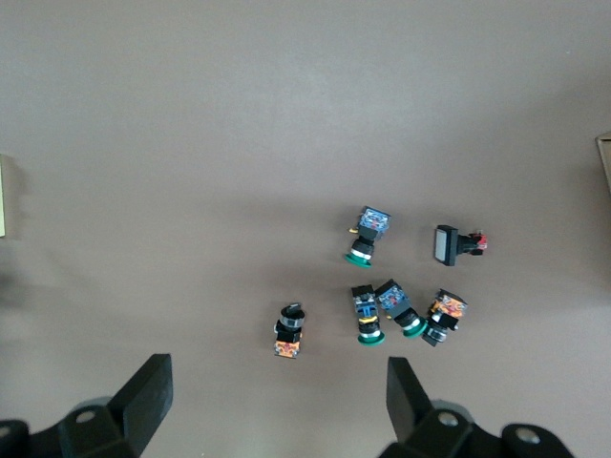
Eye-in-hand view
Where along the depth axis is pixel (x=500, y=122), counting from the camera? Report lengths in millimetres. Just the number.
473
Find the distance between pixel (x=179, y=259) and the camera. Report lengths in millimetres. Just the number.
534
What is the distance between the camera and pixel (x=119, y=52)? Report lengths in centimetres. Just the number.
47.8
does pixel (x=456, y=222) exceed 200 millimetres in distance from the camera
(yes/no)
yes
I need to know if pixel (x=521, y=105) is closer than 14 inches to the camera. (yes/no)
no
